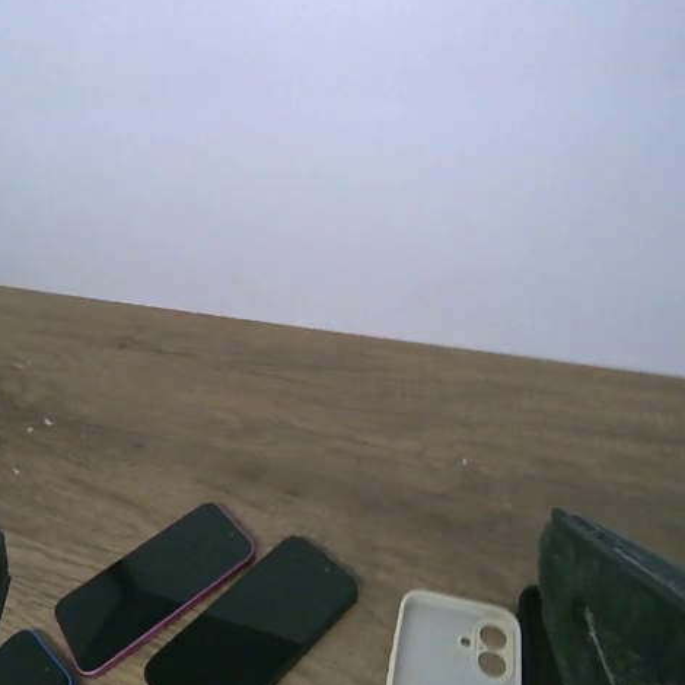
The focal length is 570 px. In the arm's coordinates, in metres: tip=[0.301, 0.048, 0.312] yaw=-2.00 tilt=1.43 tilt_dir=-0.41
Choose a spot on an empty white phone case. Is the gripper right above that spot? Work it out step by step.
Empty white phone case: at (452, 644)
Going straight down, the gripper lands: below the picture
Error right in the picture ≈ 0.083 m
Error up in the picture ≈ 0.140 m
Picture right, in the arm's axes = (cos(yaw), sin(yaw)) = (cos(-2.00), sin(-2.00)) = (-0.416, -0.909)
Picture up, in the arm's axes = (-sin(yaw), cos(yaw)) = (0.909, -0.416)
Move = error right × picture right + error up × picture up = 0.083 × (-0.416, -0.909) + 0.140 × (0.909, -0.416) = (0.093, -0.134) m
New position = tip + move = (0.301, 0.048) + (0.093, -0.134) = (0.394, -0.086) m
Length of the move = √(0.093² + (-0.134)²) = 0.163 m
Lined up (within 0.02 m)? 0.163 ≥ 0.02, so no
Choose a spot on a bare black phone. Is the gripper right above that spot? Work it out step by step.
Bare black phone: at (252, 617)
Going straight down, the gripper lands: below the picture
Error right in the picture ≈ -0.048 m
Error up in the picture ≈ 0.165 m
Picture right, in the arm's axes = (cos(yaw), sin(yaw)) = (cos(-2.00), sin(-2.00)) = (-0.416, -0.909)
Picture up, in the arm's axes = (-sin(yaw), cos(yaw)) = (0.909, -0.416)
Move = error right × picture right + error up × picture up = -0.048 × (-0.416, -0.909) + 0.165 × (0.909, -0.416) = (0.170, -0.025) m
New position = tip + move = (0.301, 0.048) + (0.170, -0.025) = (0.471, 0.023) m
Length of the move = √(0.170² + (-0.025)²) = 0.172 m
Lined up (within 0.02 m)? 0.172 ≥ 0.02, so no
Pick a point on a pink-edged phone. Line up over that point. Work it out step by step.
Pink-edged phone: at (153, 586)
Going straight down, the gripper lands: below the picture
Error right in the picture ≈ -0.124 m
Error up in the picture ≈ 0.193 m
Picture right, in the arm's axes = (cos(yaw), sin(yaw)) = (cos(-2.00), sin(-2.00)) = (-0.416, -0.909)
Picture up, in the arm's axes = (-sin(yaw), cos(yaw)) = (0.909, -0.416)
Move = error right × picture right + error up × picture up = -0.124 × (-0.416, -0.909) + 0.193 × (0.909, -0.416) = (0.227, 0.032) m
New position = tip + move = (0.301, 0.048) + (0.227, 0.032) = (0.528, 0.080) m
Length of the move = √(0.227² + 0.032²) = 0.229 m
Lined up before the move (within 0.02 m)? 0.229 ≥ 0.02, so no
